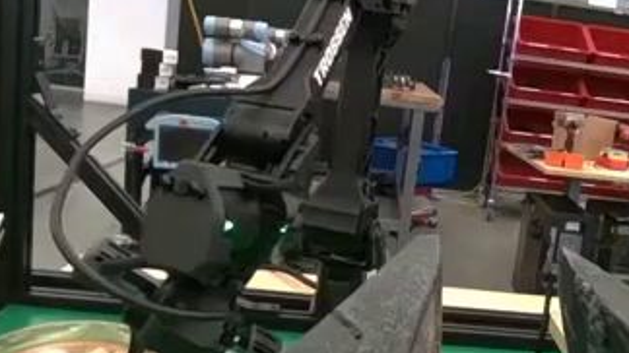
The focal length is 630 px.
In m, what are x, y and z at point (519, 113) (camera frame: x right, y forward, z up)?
(1.261, 3.701, 0.387)

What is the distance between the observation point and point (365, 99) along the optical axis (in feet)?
2.25

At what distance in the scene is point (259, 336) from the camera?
0.57 metres

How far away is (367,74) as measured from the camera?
2.234 ft

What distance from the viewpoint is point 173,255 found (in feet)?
1.51

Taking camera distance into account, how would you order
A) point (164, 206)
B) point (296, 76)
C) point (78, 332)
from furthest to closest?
point (78, 332) > point (296, 76) > point (164, 206)

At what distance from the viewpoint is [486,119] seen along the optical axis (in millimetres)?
4295

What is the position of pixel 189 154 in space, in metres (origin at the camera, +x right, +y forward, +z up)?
(-0.497, 2.718, 0.095)

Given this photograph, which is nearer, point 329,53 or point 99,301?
point 329,53

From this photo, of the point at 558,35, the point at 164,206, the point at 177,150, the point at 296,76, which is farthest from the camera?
the point at 558,35

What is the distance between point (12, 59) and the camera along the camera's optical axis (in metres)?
0.68

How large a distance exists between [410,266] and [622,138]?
137.38 inches

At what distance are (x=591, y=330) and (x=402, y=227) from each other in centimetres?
286.4

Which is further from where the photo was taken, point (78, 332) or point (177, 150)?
point (177, 150)

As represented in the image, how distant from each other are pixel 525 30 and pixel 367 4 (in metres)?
3.38

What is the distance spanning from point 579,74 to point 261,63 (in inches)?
79.14

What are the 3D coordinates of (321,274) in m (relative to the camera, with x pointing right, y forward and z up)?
(0.012, 0.743, -0.113)

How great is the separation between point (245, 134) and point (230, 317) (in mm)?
140

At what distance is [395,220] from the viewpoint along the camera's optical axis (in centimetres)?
292.5

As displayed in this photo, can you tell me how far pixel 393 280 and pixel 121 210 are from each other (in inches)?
26.01

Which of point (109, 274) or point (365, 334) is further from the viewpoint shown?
point (109, 274)

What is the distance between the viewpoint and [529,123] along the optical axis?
368.4 centimetres

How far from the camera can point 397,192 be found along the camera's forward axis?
125.33 inches
